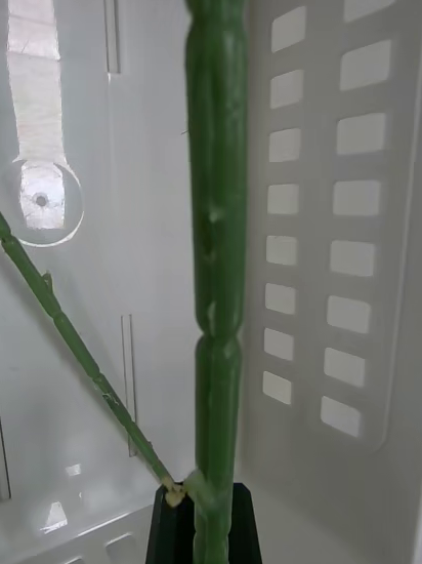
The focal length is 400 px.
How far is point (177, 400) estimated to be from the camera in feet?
0.677

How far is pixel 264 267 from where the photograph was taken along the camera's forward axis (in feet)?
0.689

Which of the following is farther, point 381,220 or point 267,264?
point 267,264

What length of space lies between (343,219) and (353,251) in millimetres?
14

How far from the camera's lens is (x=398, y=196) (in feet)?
0.501

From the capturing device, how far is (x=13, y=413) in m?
0.162

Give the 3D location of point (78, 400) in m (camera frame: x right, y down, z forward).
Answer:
(-0.060, 0.053, 0.177)

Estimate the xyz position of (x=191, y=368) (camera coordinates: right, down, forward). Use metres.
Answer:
(-0.010, 0.045, 0.208)

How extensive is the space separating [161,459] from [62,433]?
0.056 metres

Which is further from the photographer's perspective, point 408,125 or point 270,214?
point 270,214

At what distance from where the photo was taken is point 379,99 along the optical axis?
153mm

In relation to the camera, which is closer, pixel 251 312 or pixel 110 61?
pixel 110 61

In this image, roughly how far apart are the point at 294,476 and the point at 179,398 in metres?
0.075

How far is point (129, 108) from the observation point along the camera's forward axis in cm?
17.1

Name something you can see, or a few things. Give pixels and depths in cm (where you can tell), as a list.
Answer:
- thinner green stem (48, 293): 16.0 cm
- thick green rose stem (217, 220)

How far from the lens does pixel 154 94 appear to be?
177mm

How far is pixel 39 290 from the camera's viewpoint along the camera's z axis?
158 millimetres

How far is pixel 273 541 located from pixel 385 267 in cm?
14.3
